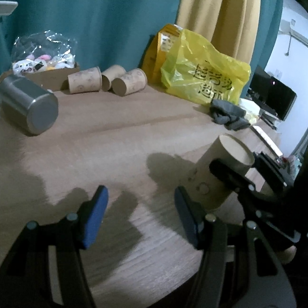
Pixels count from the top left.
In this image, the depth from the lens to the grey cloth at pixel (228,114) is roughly 15.3 inches.
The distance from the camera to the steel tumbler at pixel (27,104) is 5.4 inches.
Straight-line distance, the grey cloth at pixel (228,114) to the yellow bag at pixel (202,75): 6.7 inches.
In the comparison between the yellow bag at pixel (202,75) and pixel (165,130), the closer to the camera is pixel (165,130).
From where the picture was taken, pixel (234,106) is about 15.6 inches away.
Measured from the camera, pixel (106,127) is 9.6 inches away.
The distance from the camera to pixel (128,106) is 12.8 inches.
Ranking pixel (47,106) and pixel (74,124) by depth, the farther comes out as pixel (74,124).
